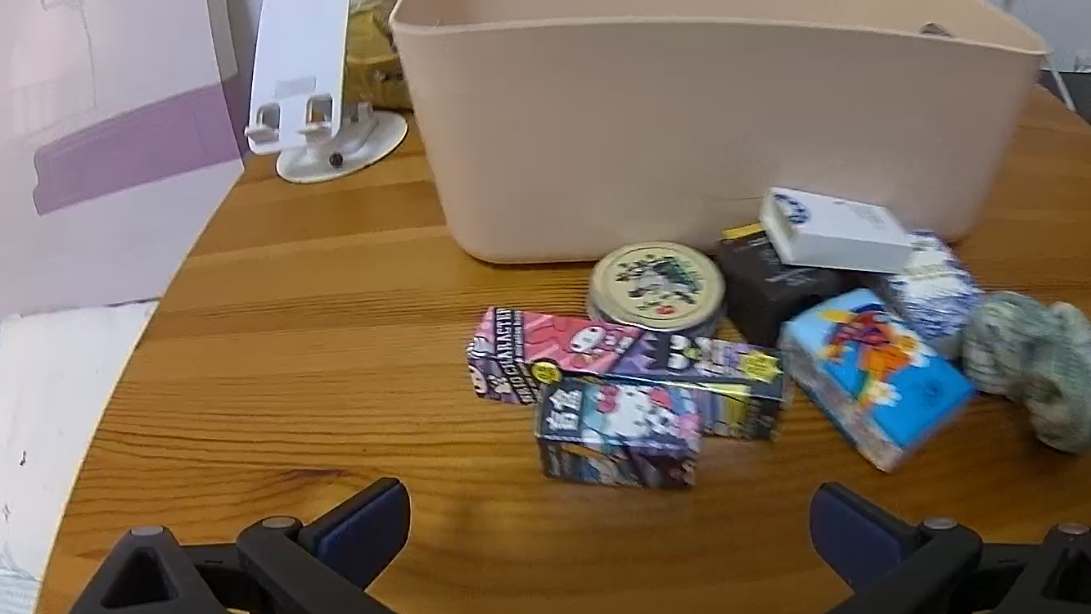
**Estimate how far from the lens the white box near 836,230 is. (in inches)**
8.8 inches

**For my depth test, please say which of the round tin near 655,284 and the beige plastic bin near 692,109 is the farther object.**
the round tin

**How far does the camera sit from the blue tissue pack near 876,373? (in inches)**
8.0 inches

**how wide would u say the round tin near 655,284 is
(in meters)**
0.053 meters

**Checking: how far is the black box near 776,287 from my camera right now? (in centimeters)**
22.2 centimeters

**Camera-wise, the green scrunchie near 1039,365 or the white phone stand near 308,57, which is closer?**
the green scrunchie

